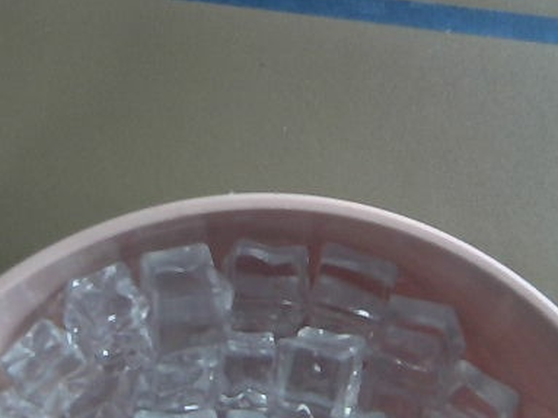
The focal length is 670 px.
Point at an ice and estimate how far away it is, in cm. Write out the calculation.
Position in the image: (267, 275)
Endpoints: (259, 330), (269, 247)
Size in pixels = √((269 − 259)² + (330 − 247)²) = 84 px
True size ≈ 2.4 cm
Depth = focal length × true size ÷ size in pixels = 670 × 2.4 ÷ 84 = 19.1 cm
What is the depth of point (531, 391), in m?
0.192
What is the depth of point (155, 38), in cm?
25.3
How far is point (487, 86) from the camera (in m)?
0.258
